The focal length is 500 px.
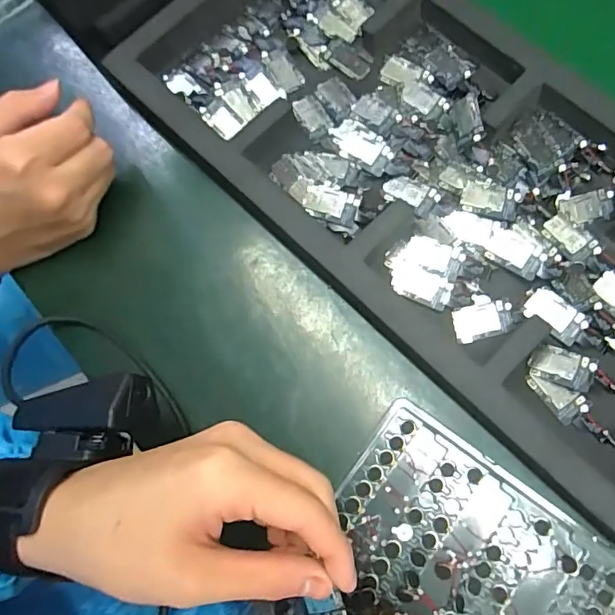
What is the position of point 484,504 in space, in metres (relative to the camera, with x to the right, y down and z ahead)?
(0.110, 0.121, 0.287)

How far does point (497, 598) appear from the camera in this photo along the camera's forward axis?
0.271m

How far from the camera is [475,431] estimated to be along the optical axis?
300 mm

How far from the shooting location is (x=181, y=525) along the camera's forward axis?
21.5 centimetres

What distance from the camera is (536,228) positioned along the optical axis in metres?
0.316

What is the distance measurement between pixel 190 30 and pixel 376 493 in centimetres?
36.6

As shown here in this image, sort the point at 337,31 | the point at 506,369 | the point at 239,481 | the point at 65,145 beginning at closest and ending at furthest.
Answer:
1. the point at 239,481
2. the point at 506,369
3. the point at 65,145
4. the point at 337,31

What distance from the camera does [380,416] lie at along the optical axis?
1.034 ft

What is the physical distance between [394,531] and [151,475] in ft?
0.499

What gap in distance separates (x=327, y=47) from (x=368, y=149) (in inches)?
3.77

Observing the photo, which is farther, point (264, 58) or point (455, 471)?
point (264, 58)

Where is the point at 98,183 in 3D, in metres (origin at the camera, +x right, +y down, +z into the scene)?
(-0.136, -0.083, 0.366)

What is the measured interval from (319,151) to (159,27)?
0.156 meters

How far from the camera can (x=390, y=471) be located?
11.94 inches

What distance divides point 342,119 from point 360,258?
0.391 feet

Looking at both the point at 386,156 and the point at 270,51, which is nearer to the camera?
the point at 386,156

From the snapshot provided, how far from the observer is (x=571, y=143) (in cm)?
32.9

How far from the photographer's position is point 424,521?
290 millimetres

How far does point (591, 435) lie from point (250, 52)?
36.8 cm

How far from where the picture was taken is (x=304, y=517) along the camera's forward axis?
21.7 centimetres

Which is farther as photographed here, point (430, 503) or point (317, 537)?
point (430, 503)

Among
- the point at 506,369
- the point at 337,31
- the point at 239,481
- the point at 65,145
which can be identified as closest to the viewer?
the point at 239,481

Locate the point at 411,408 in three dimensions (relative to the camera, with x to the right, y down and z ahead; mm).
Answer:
(68, 65, 311)
